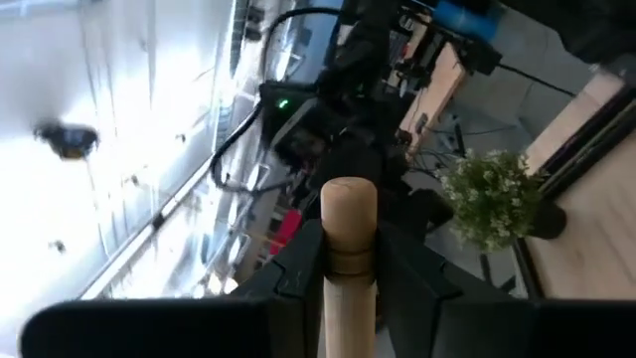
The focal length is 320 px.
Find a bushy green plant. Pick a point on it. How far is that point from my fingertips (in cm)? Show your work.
Where the fingertips would meet: at (350, 238), depth ≈ 11.0 cm
Bushy green plant: at (491, 190), depth ≈ 52.0 cm
Ahead = object depth − fingertip depth = 52.0 − 11.0 = 41.0 cm
Right of the fingertips ≈ 26.7 cm
Down from the fingertips ≈ -0.5 cm
Total distance = √(ahead² + right² + down²) = √(41.0² + 26.7² + (-0.5)²) = 48.9 cm
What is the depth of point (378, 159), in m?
0.244
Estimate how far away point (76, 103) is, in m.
2.594
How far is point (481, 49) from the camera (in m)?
1.922
